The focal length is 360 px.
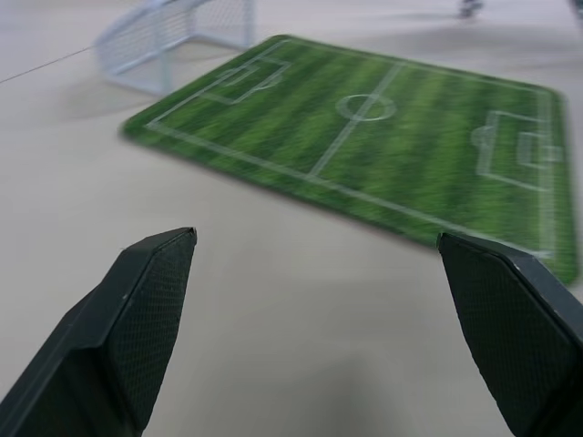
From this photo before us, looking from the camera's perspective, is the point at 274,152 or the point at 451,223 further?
the point at 274,152

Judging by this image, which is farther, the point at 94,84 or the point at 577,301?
the point at 94,84

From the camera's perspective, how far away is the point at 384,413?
0.095 metres

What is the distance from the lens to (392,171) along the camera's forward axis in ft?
0.574

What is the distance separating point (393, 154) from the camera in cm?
18.6

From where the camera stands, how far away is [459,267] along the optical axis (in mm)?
90

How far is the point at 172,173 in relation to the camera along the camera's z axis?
0.576 ft

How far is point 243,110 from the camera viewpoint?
0.215 meters

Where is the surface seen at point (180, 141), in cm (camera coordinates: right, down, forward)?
(-5.8, -4.2, 19.1)

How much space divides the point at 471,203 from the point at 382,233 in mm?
46

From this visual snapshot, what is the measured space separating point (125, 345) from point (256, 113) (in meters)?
0.176

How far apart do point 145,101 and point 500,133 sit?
0.704ft

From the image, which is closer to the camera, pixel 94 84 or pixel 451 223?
pixel 451 223

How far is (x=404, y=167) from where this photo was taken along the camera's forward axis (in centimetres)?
17.8

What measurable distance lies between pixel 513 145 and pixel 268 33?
230mm

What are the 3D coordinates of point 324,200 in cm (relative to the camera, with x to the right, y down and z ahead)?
(1.5, -0.9, 16.0)

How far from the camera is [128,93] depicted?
23.3 centimetres

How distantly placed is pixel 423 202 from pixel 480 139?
0.071 metres

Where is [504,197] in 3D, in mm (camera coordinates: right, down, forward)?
(98, -10, 163)

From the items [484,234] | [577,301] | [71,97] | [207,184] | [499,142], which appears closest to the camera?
[577,301]

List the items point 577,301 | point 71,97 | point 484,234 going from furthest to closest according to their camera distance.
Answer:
point 71,97 → point 484,234 → point 577,301

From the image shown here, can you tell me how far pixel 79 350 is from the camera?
0.055 meters
